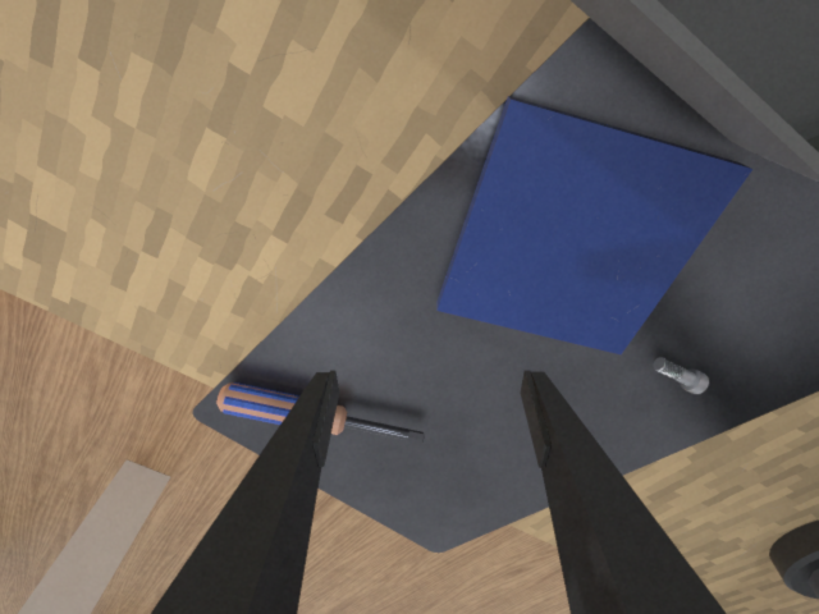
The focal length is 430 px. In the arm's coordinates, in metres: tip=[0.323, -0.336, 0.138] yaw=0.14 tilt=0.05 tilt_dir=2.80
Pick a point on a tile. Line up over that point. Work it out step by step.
Tile: at (581, 227)
Where the gripper would land: (433, 262)
Gap right in the picture ≈ 0.064 m
Gap up in the picture ≈ 0.023 m
Picture right, in the arm's axes = (cos(yaw), sin(yaw)) = (cos(0.14), sin(0.14)) = (0.990, 0.140)
Picture up, in the arm's axes = (-sin(yaw), cos(yaw)) = (-0.140, 0.990)
Move = gap right × picture right + gap up × picture up = 0.064 × (0.990, 0.140) + 0.023 × (-0.140, 0.990) = (0.060, 0.032) m
New position = tip + move = (0.323, -0.336) + (0.060, 0.032) = (0.383, -0.304) m
Length of the move = √(0.060² + 0.032²) = 0.068 m
Lined up before the move (within 0.02 m)? 0.068 ≥ 0.02, so no
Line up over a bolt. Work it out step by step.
Bolt: at (686, 376)
Where the gripper would land: (433, 262)
Gap right in the picture ≈ 0.136 m
Gap up in the picture ≈ -0.063 m
Picture right, in the arm's axes = (cos(yaw), sin(yaw)) = (cos(0.14), sin(0.14)) = (0.990, 0.140)
Picture up, in the arm's axes = (-sin(yaw), cos(yaw)) = (-0.140, 0.990)
Move = gap right × picture right + gap up × picture up = 0.136 × (0.990, 0.140) + (-0.063) × (-0.140, 0.990) = (0.143, -0.043) m
New position = tip + move = (0.323, -0.336) + (0.143, -0.043) = (0.466, -0.379) m
Length of the move = √(0.143² + (-0.043)²) = 0.149 m
Lined up before the move (within 0.02 m)? 0.149 ≥ 0.02, so no
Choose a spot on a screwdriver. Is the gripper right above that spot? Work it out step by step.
Screwdriver: at (280, 404)
Where the gripper would land: (433, 262)
Gap right in the picture ≈ -0.090 m
Gap up in the picture ≈ -0.090 m
Picture right, in the arm's axes = (cos(yaw), sin(yaw)) = (cos(0.14), sin(0.14)) = (0.990, 0.140)
Picture up, in the arm's axes = (-sin(yaw), cos(yaw)) = (-0.140, 0.990)
Move = gap right × picture right + gap up × picture up = -0.090 × (0.990, 0.140) + (-0.090) × (-0.140, 0.990) = (-0.076, -0.102) m
New position = tip + move = (0.323, -0.336) + (-0.076, -0.102) = (0.247, -0.438) m
Length of the move = √((-0.076)² + (-0.102)²) = 0.127 m
Lined up (within 0.02 m)? 0.127 ≥ 0.02, so no
